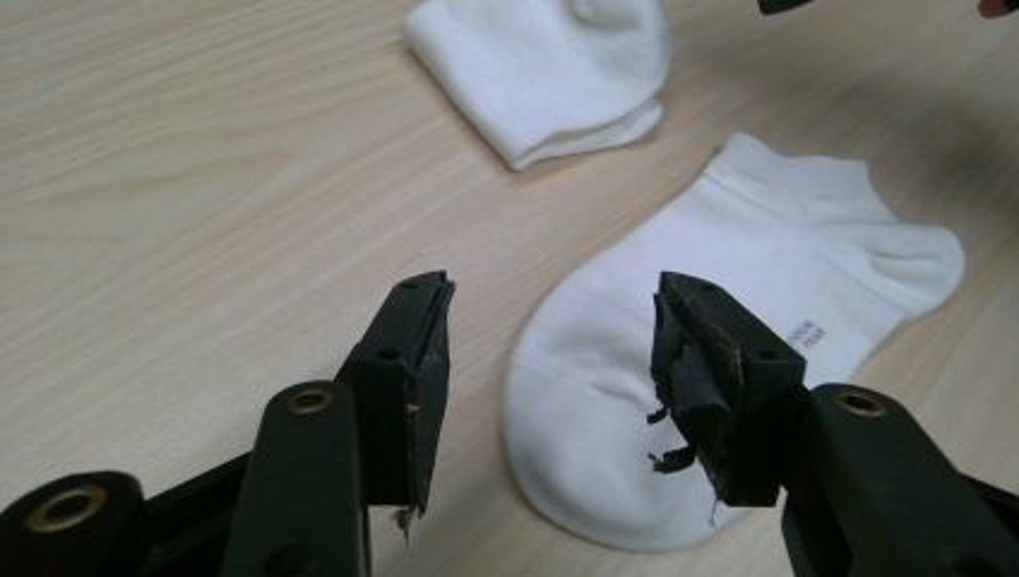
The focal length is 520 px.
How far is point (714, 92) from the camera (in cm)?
23.3
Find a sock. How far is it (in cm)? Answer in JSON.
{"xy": [549, 66], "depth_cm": 20.2}
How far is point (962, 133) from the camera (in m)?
0.248
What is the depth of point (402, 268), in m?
0.161
